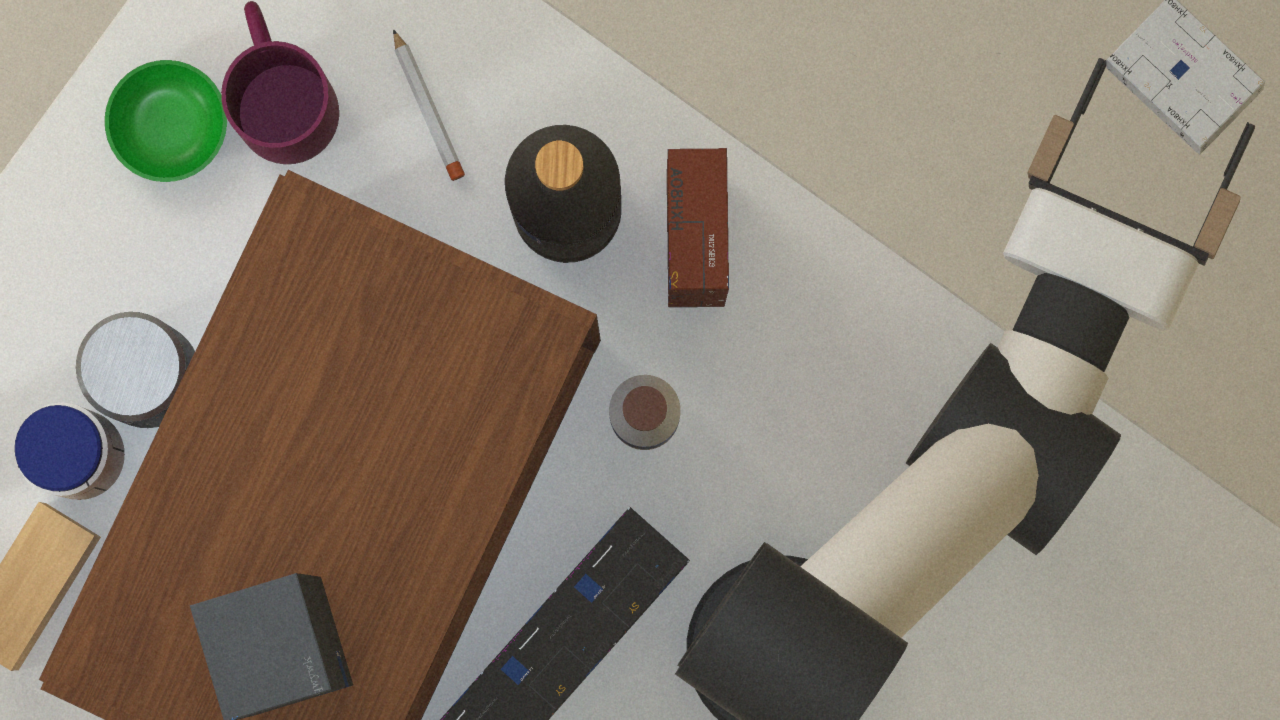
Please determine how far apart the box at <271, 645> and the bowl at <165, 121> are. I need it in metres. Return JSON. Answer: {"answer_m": 0.60}
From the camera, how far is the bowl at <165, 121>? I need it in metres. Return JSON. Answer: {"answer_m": 3.12}
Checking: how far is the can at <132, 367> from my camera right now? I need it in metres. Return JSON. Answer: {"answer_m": 3.00}
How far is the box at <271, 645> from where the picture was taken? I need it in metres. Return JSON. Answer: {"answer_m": 2.63}
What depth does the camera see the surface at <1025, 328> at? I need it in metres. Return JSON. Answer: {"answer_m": 2.97}
